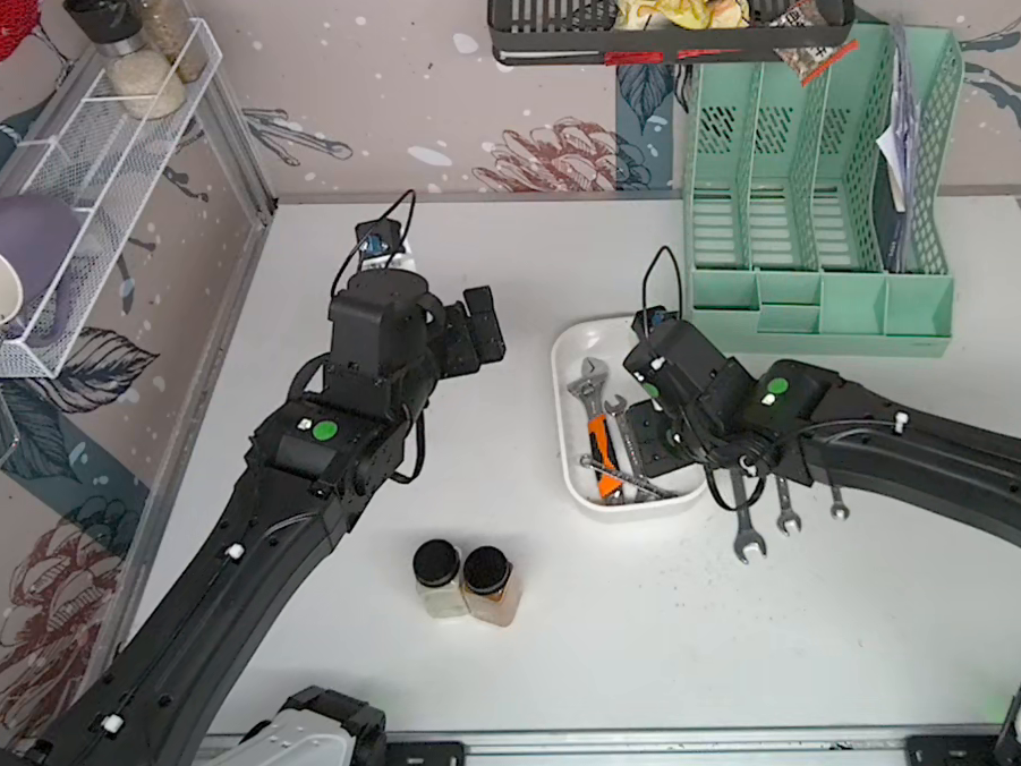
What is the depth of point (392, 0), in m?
1.029
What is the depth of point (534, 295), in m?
1.089
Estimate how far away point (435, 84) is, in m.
1.145
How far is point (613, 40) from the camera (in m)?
0.923
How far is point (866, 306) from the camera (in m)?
1.058
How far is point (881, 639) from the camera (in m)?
0.835
